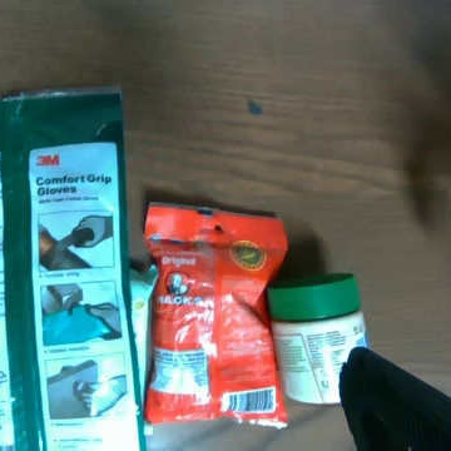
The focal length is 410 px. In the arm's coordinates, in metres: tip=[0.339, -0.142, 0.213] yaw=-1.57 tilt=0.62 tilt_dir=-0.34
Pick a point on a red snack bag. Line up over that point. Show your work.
Red snack bag: pixel (217, 249)
Going straight down, the gripper lands at: (101, 309)
Gap right in the image ≈ 0.085 m
Gap up in the image ≈ 0.042 m
Image right, in the arm's axes = (cos(yaw), sin(yaw)) = (cos(-1.57), sin(-1.57)) = (0.001, -1.000)
Image up, in the arm's axes = (-sin(yaw), cos(yaw)) = (1.000, 0.001)
Move = gap right × image right + gap up × image up = 0.085 × (0.001, -1.000) + 0.042 × (1.000, 0.001) = (0.042, -0.085) m
Target = tip + move = (0.339, -0.142) + (0.042, -0.085) = (0.381, -0.227) m
Distance to move = √(0.042² + (-0.085)²) = 0.095 m
Lined up before moving (within 0.02 m)? 0.095 ≥ 0.02, so no
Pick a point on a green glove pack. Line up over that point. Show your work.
Green glove pack: pixel (28, 148)
Going straight down, the gripper lands at: (101, 309)
Gap right in the image ≈ -0.052 m
Gap up in the image ≈ 0.109 m
Image right, in the arm's axes = (cos(yaw), sin(yaw)) = (cos(-1.57), sin(-1.57)) = (0.001, -1.000)
Image up, in the arm's axes = (-sin(yaw), cos(yaw)) = (1.000, 0.001)
Move = gap right × image right + gap up × image up = -0.052 × (0.001, -1.000) + 0.109 × (1.000, 0.001) = (0.109, 0.052) m
Target = tip + move = (0.339, -0.142) + (0.109, 0.052) = (0.448, -0.090) m
Distance to move = √(0.109² + 0.052²) = 0.121 m
Lined up before moving (within 0.02 m)? 0.121 ≥ 0.02, so no
